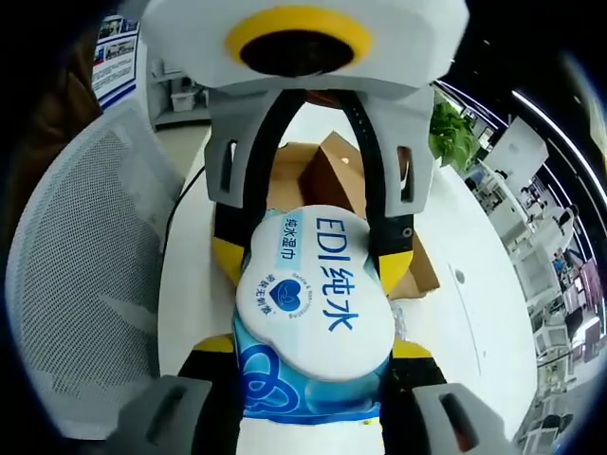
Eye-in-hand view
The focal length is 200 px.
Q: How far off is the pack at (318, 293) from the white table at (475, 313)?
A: 49.7 cm.
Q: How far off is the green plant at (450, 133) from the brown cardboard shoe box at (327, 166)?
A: 46.4 cm.
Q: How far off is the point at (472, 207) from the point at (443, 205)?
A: 31.8 cm.
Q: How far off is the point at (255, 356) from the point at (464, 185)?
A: 118.0 cm.
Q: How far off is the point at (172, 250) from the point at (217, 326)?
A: 13.4 cm.
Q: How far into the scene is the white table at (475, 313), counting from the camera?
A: 34.6 cm.
